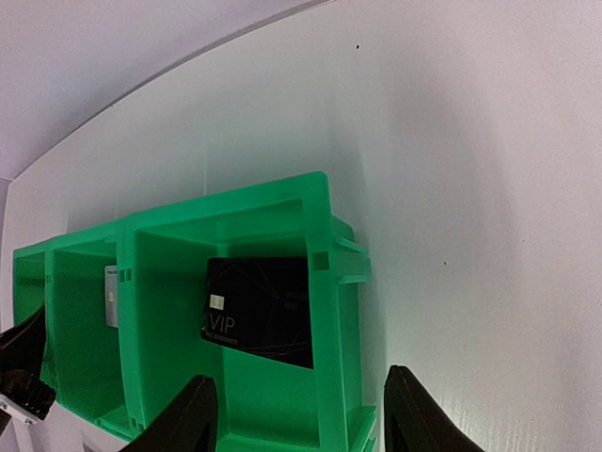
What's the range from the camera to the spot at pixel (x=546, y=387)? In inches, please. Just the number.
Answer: 5.1
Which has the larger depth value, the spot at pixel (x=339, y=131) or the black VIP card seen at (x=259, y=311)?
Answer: spot at pixel (x=339, y=131)
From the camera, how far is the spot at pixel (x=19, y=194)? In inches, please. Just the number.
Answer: 19.1
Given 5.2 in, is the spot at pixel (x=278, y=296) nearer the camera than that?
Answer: No
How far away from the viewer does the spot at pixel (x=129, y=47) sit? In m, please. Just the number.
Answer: 0.281
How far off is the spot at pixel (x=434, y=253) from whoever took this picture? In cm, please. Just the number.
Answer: 17.2
